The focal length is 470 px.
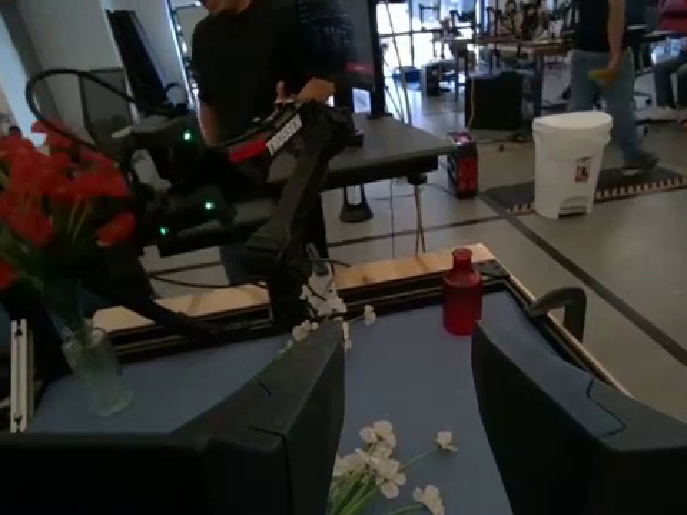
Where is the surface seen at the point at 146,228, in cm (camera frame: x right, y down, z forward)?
(-22.1, -3.3, 53.4)

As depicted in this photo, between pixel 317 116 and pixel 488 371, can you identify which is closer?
pixel 488 371

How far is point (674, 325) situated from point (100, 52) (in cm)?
537.9

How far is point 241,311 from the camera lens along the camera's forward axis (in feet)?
2.607

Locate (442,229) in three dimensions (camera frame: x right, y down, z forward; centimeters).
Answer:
(65.3, -18.2, 301.1)

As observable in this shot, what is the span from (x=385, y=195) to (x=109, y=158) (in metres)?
3.173

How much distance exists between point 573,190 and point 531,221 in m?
0.312

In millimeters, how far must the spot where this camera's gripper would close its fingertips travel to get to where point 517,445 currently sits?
34

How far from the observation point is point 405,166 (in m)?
1.095

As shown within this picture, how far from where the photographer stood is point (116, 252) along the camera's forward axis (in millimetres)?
490

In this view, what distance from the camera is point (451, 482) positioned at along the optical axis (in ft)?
1.561

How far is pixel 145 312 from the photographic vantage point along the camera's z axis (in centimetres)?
70.1

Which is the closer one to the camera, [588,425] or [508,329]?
[588,425]

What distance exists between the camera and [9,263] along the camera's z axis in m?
0.443

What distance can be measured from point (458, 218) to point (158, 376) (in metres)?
2.708

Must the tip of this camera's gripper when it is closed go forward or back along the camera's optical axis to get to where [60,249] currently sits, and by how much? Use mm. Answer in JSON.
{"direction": "forward", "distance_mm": 376}

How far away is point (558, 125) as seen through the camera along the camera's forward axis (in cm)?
272.5

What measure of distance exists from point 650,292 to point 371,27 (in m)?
1.955

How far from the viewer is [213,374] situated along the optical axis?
2.240 feet

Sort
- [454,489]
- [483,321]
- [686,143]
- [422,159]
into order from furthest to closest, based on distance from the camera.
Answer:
[686,143]
[422,159]
[483,321]
[454,489]

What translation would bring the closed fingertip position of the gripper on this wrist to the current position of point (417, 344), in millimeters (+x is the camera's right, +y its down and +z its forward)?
(94, 109, 575)

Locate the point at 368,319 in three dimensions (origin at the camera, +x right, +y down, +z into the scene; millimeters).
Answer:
(42, 100, 749)

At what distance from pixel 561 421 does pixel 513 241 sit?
9.498 feet

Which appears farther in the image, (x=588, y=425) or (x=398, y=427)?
(x=398, y=427)

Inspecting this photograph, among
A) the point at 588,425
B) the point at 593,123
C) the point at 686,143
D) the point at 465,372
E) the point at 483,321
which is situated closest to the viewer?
the point at 588,425

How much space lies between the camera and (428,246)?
9.284ft

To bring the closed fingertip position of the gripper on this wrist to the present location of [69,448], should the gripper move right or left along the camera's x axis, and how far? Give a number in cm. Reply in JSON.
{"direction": "left", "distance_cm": 3.7}
